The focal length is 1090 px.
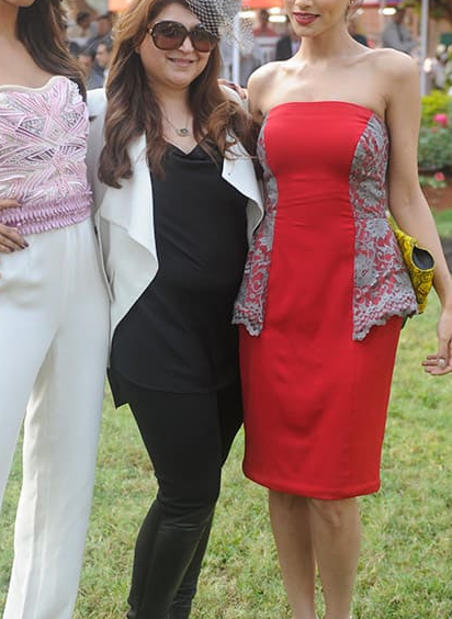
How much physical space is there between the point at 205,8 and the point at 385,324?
3.09 ft

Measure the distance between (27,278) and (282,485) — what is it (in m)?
0.90

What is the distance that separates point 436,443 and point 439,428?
0.23m

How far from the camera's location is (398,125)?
9.56 ft

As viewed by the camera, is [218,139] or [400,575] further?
[400,575]

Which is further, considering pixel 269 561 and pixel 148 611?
pixel 269 561

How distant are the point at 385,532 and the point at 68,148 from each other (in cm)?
217

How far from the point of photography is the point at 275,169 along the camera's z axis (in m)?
2.89

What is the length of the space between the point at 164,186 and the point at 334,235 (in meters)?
0.46

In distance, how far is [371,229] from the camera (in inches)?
113

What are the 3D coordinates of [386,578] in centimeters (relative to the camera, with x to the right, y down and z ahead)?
(55, 93, 380)

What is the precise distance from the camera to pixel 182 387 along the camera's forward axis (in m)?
2.81

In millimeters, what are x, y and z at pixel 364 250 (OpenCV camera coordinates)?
(361, -153, 2862)

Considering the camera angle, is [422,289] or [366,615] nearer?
[422,289]

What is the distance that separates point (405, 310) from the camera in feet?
9.38

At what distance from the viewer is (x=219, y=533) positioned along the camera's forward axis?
4104 mm

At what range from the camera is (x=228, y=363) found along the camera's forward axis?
296 centimetres

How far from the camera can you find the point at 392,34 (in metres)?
16.3

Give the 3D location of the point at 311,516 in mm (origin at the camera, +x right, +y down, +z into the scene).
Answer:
(238, 580, 3069)

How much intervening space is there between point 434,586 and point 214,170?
1.75m

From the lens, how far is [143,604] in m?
3.02
